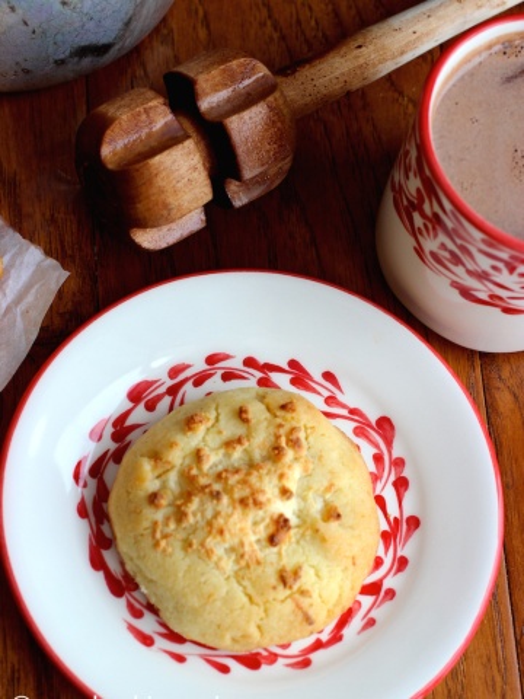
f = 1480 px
Operator: Can you measure the round bread roll seen at (246, 519) to the carved wooden whisk head seen at (187, 146)? A rough figure will do.
Robot: 5 inches
Operator: Can you measure the surface at (80, 281) to the surface at (122, 444)? A rough figure will do.
Robot: 3 inches
Operator: Can you measure the surface at (347, 587) to the surface at (440, 182)? A rough figure will do.
Robot: 6 inches
Operator: distance camera the round bread roll seen at (246, 519)
A rough figure will do.
Robot: 20 inches
Operator: Depth reading at the carved wooden whisk head seen at (187, 146)? A rough figure will do.
Robot: 21 inches
Operator: Determine whether the surface at (440, 182) is positioned farther from the camera than the surface at (80, 281).
Robot: no
Operator: How far does the camera sit from the surface at (122, 444)? A rough figure will do.
Robot: 22 inches
